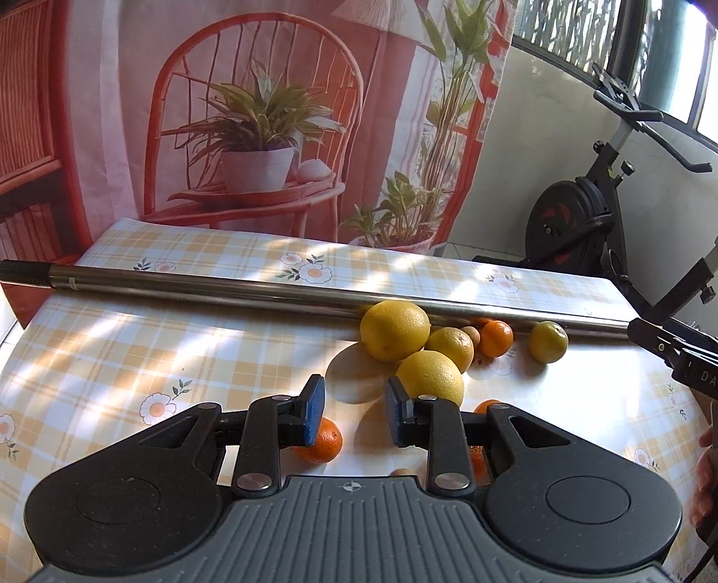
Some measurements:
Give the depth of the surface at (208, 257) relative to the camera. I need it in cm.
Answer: Maybe 37.1 centimeters.
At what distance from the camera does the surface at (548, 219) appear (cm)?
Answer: Approximately 116.7 centimeters.
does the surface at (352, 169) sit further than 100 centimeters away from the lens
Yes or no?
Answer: no
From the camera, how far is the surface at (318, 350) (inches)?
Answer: That's 11.5 inches.
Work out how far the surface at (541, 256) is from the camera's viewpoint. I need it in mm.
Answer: The depth is 1198 millimeters.
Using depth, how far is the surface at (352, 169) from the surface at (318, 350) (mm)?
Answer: ~509 millimeters
